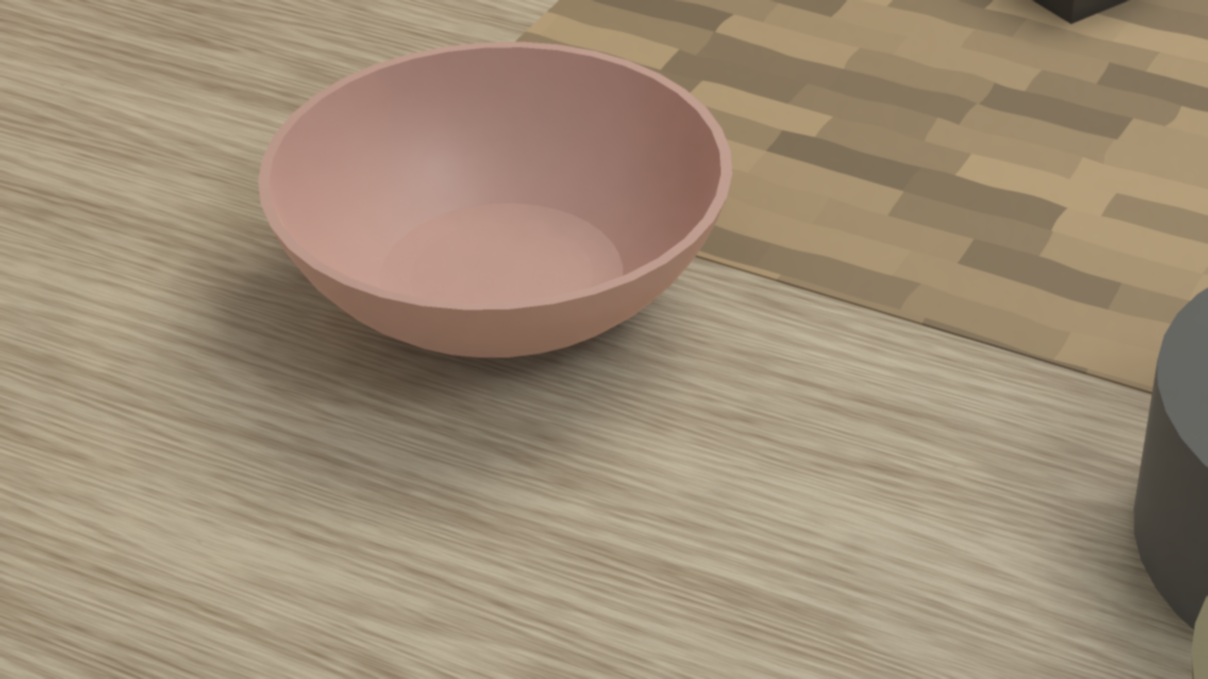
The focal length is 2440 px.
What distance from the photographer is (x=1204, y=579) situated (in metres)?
0.569

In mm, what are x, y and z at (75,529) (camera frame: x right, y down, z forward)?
(-134, 48, 615)

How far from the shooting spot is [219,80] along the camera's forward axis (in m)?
0.781

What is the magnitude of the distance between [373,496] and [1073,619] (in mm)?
178

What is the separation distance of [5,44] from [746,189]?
0.256 metres

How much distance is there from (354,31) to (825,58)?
0.155m

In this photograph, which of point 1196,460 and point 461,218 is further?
point 461,218

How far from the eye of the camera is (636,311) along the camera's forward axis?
0.647 meters

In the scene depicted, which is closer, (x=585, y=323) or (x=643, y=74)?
(x=585, y=323)

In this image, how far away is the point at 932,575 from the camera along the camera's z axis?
597 millimetres

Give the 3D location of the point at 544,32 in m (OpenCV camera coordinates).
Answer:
(-0.020, -0.101, 0.799)

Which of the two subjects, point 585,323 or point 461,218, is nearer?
point 585,323

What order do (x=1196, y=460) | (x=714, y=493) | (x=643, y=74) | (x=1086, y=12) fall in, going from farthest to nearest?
(x=1086, y=12)
(x=643, y=74)
(x=714, y=493)
(x=1196, y=460)

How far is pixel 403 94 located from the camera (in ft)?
2.332

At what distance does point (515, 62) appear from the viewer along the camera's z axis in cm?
71.5

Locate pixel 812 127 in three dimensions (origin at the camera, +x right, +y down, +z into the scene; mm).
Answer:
(64, -65, 752)

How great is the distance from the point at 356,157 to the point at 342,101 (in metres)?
0.017

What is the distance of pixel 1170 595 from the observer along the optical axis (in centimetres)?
58.4

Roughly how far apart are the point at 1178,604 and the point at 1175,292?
12.9 cm

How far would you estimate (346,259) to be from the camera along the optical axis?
683mm

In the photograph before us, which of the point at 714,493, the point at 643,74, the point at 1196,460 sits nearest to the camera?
the point at 1196,460

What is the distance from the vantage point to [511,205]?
0.714 meters

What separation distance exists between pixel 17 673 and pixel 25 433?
89 mm
